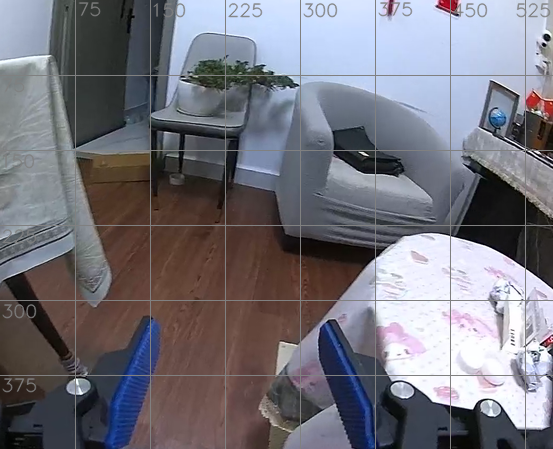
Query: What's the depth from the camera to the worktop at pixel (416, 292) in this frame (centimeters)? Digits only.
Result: 36
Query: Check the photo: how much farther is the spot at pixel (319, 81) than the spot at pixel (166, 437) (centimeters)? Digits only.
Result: 89
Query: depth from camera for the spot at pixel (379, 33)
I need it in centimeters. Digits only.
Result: 143
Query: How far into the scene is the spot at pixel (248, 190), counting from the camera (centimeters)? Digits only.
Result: 181
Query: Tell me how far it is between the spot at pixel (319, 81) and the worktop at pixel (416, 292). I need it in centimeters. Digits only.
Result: 136
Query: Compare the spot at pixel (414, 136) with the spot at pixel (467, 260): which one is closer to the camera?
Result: spot at pixel (467, 260)
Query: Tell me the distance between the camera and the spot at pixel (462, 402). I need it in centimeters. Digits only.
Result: 23
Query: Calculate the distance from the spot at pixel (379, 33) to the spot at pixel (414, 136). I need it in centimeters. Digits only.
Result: 59
